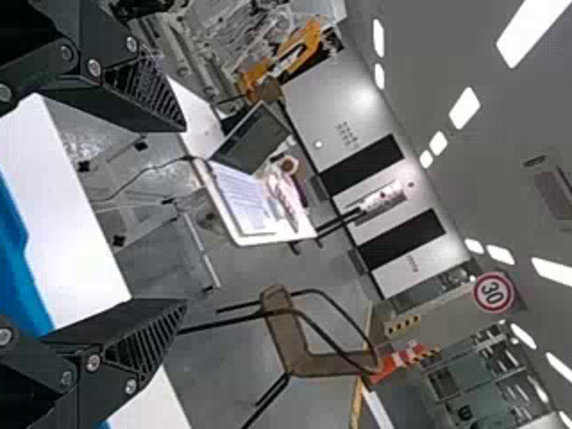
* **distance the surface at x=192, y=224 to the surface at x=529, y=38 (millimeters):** 2764
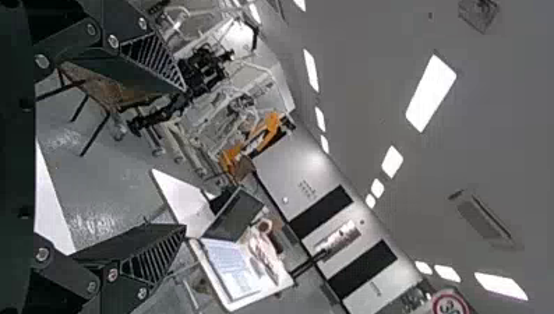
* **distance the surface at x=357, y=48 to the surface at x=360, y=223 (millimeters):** 6354
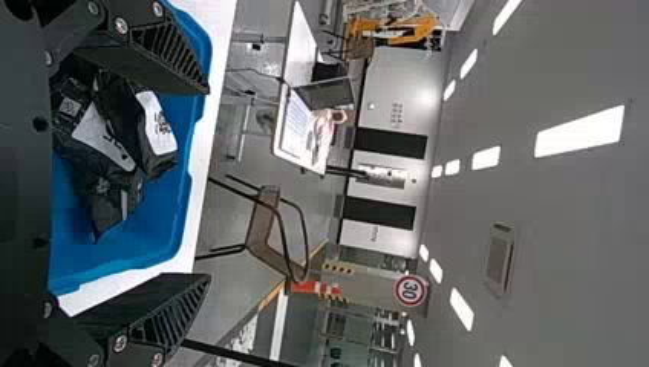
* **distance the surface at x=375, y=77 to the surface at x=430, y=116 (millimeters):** 1844
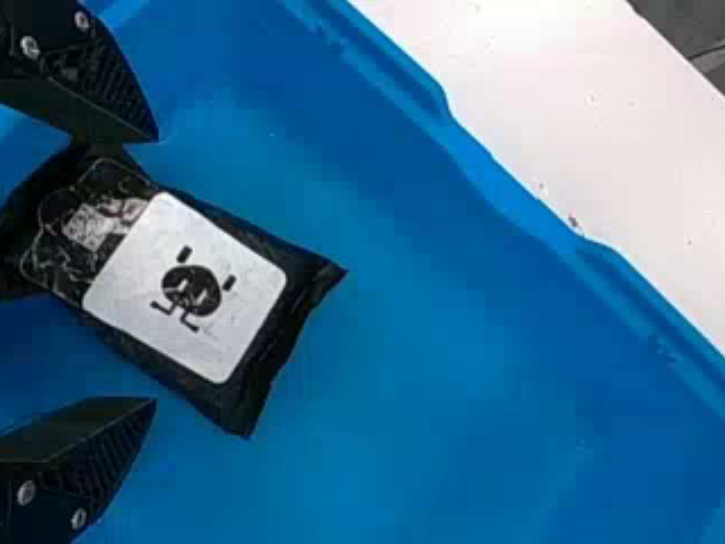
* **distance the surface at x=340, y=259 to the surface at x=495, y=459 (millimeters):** 128
